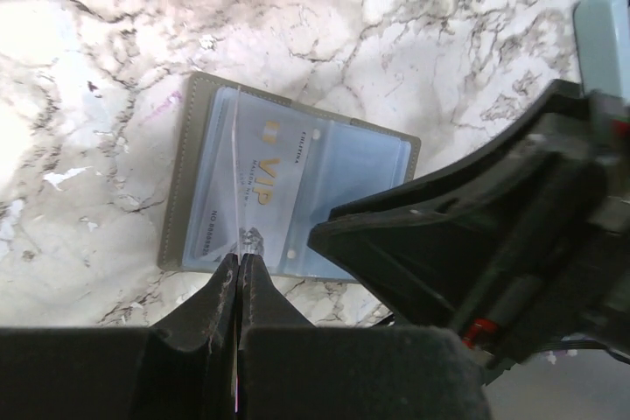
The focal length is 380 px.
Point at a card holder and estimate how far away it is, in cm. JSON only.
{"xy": [319, 159], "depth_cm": 22.5}
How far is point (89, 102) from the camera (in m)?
0.18
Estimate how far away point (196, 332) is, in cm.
7.4
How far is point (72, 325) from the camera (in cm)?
19.2
